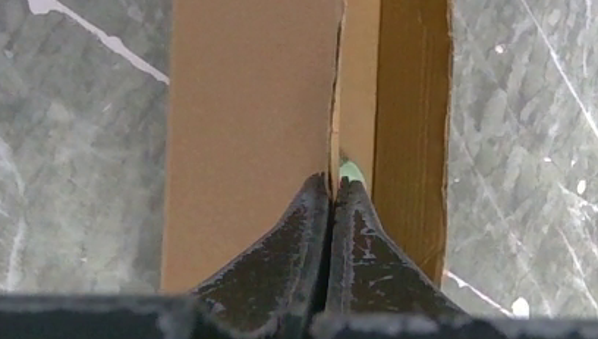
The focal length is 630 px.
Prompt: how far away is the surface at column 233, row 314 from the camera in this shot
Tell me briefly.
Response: Maybe 76 millimetres.

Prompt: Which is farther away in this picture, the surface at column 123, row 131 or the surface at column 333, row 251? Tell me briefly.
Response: Farther: the surface at column 123, row 131

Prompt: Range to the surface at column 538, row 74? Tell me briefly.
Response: Estimated at 341 millimetres.

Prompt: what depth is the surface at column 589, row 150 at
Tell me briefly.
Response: About 353 millimetres from the camera.

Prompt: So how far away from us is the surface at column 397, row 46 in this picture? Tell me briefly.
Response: 298 millimetres from the camera.

